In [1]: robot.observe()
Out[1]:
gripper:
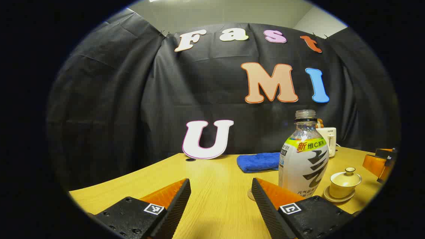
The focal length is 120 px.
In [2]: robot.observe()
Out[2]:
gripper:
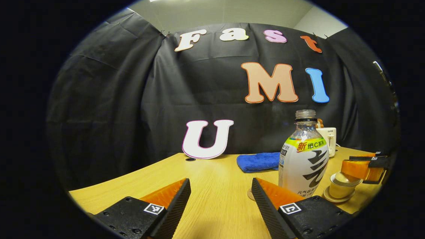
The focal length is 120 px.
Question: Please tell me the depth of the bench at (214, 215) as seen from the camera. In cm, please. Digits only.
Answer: 15.7

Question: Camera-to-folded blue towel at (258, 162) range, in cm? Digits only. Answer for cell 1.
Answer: 42.7

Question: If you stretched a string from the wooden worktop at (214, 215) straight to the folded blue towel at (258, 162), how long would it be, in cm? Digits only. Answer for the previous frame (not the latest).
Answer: 32.6

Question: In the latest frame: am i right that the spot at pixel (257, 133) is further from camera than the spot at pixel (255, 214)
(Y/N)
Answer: Y.

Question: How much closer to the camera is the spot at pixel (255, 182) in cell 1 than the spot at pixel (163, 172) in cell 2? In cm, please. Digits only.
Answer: 26.6

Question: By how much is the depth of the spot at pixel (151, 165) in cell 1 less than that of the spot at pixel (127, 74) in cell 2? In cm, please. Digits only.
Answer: 21.6

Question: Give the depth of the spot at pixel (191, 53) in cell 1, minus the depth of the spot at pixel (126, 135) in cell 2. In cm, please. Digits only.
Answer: 17.1

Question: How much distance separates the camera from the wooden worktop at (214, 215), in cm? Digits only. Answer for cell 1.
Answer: 15.9

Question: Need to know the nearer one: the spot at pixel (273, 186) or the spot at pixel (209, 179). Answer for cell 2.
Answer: spot at pixel (273, 186)

